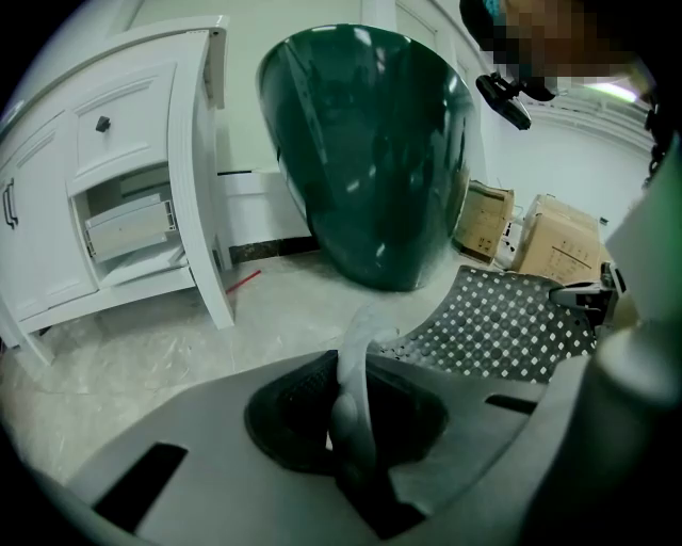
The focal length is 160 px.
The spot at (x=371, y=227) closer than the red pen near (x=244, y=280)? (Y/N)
Y
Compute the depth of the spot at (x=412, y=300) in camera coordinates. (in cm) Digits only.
54.2
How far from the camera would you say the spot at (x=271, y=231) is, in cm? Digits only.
78.0
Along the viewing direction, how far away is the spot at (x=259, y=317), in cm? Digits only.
44.5
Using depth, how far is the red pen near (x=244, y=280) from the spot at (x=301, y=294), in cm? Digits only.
27.6
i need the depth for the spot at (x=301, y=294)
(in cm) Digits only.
55.7
